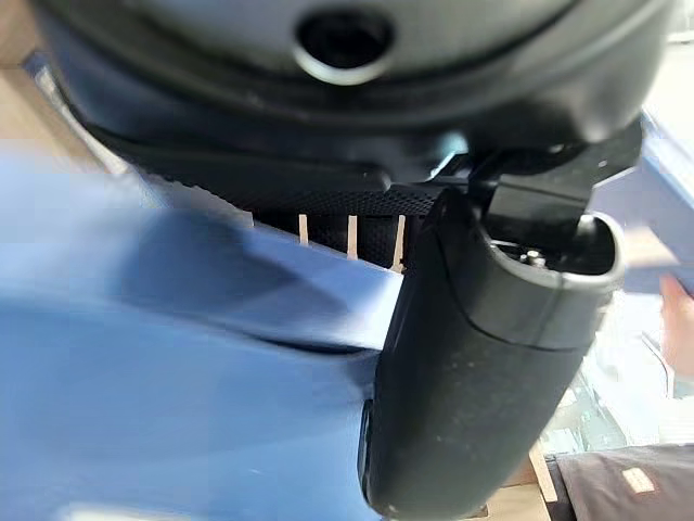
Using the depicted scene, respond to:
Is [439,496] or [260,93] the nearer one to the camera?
[260,93]

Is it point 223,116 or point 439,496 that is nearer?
point 223,116

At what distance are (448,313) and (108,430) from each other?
0.118m

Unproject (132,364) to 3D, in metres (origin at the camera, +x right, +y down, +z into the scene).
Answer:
(-0.060, 0.024, 0.085)

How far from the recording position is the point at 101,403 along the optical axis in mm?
96

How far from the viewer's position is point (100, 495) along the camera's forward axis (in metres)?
0.136

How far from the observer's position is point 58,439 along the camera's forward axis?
0.107 meters

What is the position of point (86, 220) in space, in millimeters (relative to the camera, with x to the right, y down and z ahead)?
(-72, -14, 86)

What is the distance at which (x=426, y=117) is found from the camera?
50mm

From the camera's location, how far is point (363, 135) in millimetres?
53

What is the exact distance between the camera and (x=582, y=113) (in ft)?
0.163

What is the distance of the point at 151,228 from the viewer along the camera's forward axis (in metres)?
0.092

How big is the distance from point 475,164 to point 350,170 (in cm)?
2.3

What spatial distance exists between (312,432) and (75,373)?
7.1cm

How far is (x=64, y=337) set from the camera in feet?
0.247

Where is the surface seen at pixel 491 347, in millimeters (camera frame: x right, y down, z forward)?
(24, 14, 61)

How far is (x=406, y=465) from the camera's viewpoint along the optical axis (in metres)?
0.079

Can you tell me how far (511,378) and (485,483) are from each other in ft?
0.109

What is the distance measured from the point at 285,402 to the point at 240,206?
0.060 m

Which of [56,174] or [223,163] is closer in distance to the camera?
[223,163]
